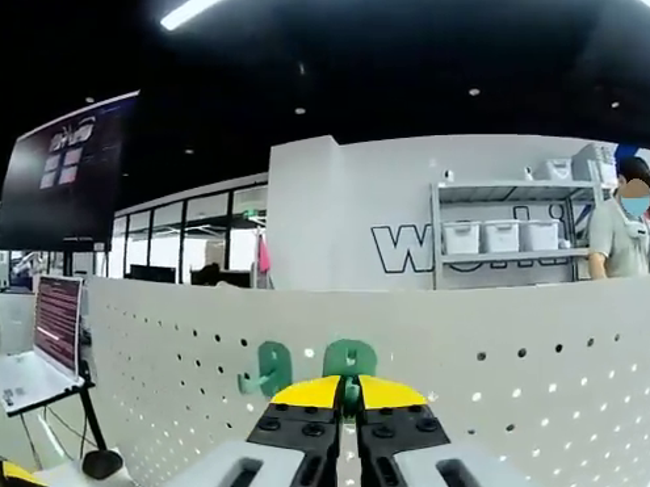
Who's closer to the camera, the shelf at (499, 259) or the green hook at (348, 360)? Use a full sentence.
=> Between the shelf at (499, 259) and the green hook at (348, 360), the one that comes first in depth is the green hook.
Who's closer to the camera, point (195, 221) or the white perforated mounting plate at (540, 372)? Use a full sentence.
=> Between point (195, 221) and the white perforated mounting plate at (540, 372), the one that comes first in depth is the white perforated mounting plate at (540, 372).
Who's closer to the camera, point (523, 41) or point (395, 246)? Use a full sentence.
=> Between point (523, 41) and point (395, 246), the one that comes first in depth is point (523, 41).
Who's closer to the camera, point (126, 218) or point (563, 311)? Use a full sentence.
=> Between point (126, 218) and point (563, 311), the one that comes first in depth is point (563, 311).
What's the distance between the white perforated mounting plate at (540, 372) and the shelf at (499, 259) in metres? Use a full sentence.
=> Between the white perforated mounting plate at (540, 372) and the shelf at (499, 259), the distance is 2.04 metres.
